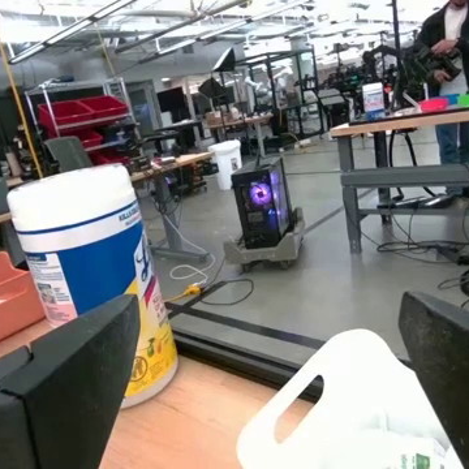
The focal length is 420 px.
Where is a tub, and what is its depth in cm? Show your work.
Position in the image: (84, 275)
Opposite edges: (43, 306), (153, 270)
Apparent size = √((153 − 43)² + (306 − 270)²) = 116 px
Actual size ≈ 9.7 cm
Depth = focal length × actual size / apparent size = 420 × 9.7 / 116 = 35.1 cm
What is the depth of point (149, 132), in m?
3.54
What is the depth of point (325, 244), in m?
2.55
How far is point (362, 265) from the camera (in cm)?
219.0
